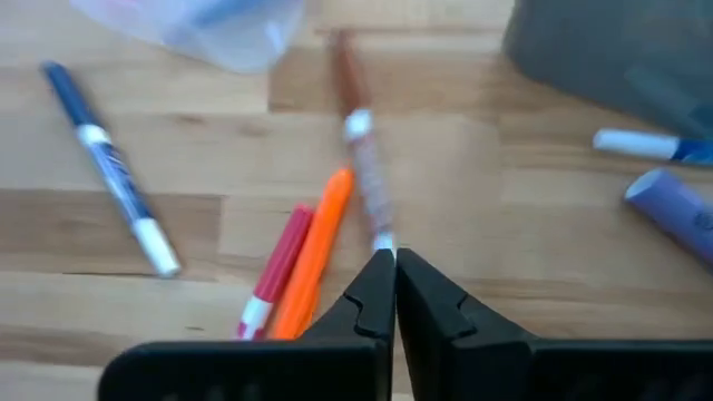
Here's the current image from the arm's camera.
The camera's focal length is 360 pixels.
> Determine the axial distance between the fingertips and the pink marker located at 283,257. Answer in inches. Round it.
2 inches
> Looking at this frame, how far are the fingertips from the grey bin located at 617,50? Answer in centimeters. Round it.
16 centimeters
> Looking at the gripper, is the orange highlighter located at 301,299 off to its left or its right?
left
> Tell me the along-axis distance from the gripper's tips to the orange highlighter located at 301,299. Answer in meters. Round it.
0.04 meters
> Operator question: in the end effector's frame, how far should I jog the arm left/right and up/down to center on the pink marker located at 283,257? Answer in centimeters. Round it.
5 centimeters left and 3 centimeters down
